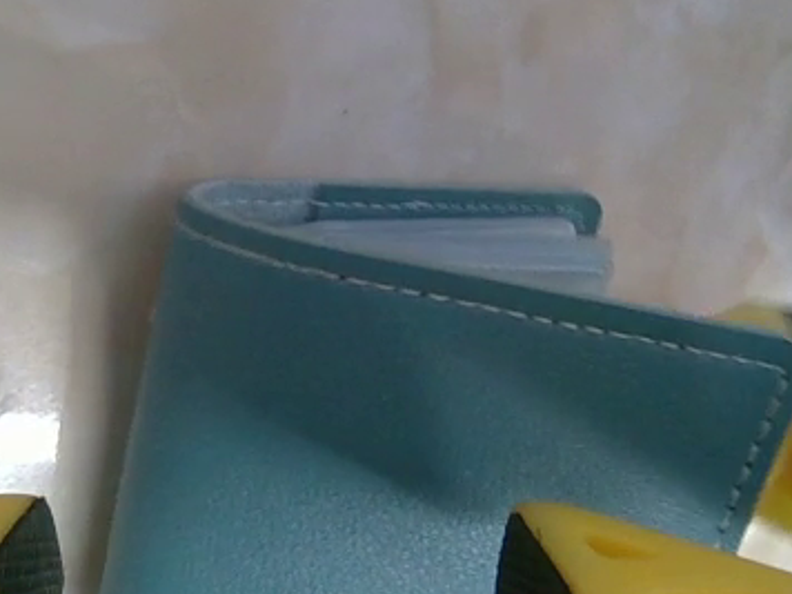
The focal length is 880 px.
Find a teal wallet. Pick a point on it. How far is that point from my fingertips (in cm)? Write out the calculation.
Where the fingertips would meet: at (277, 540), depth ≈ 9.4 cm
Teal wallet: at (352, 408), depth ≈ 10.0 cm
Forward = object depth − fingertip depth = 10.0 − 9.4 = 0.6 cm
Right of the fingertips ≈ 0.9 cm
Down from the fingertips ≈ -1.3 cm
Total distance = √(forward² + right² + down²) = √(0.6² + 0.9² + (-1.3)²) = 1.7 cm
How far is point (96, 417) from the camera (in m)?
0.11
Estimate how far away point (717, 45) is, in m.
0.15
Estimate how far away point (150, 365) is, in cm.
10.4
